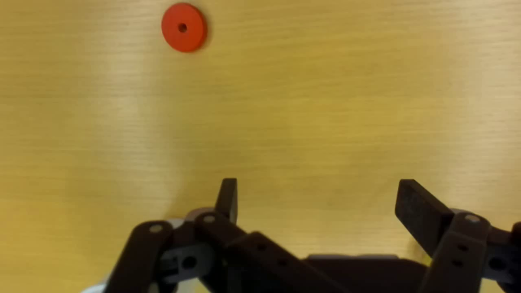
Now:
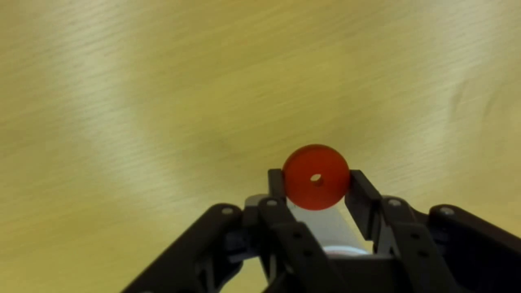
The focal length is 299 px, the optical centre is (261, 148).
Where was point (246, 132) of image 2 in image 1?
[140, 154]
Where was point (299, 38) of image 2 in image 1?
[201, 88]
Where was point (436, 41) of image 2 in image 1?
[324, 131]
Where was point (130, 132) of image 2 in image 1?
[41, 120]
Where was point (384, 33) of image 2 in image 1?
[277, 108]
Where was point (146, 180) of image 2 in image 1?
[46, 167]
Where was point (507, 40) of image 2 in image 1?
[390, 151]
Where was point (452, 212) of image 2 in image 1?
on the gripper
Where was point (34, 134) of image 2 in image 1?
out of view
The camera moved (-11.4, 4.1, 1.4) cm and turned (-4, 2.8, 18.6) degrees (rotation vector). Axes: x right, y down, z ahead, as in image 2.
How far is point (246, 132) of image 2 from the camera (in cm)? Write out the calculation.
In image 1: (140, 154)
Lens distortion: small
With the camera's turn undone = (140, 154) rotated by (4, -2.8, -18.6) degrees = (128, 175)
Shift in x = 128 - 246 = -118 px
Pixels from centre = 128 - 261 = -133 px
Depth = (focal length × move right - pixels from centre × move ahead) / shift = (299 × (-11.4) - (-133) × 1.4) / (-118) = (-3408.6 - (-186.2)) / (-118) = -3222.4 / (-118) = 27.3 cm
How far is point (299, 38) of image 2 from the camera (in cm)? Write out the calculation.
In image 1: (201, 88)
Lens distortion: small
With the camera's turn undone = (201, 88) rotated by (4, -2.8, -18.6) degrees = (165, 91)
Shift in x = 165 - 299 = -134 px
Pixels from centre = 165 - 261 = -96 px
Depth = (focal length × move right - pixels from centre × move ahead) / shift = (299 × (-11.4) - (-96) × 1.4) / (-134) = (-3408.6 - (-134.4)) / (-134) = -3274.2 / (-134) = 24.4 cm
